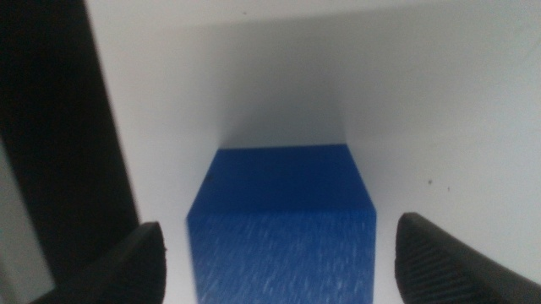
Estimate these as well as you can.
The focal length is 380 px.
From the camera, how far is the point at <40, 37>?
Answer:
13.0 cm
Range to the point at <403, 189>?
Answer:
13.9 cm
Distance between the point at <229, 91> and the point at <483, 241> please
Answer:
10.9 cm
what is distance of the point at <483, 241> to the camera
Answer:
14.4 cm
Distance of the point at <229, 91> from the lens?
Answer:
13.1 cm
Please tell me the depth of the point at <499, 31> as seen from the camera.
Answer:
12.3 cm
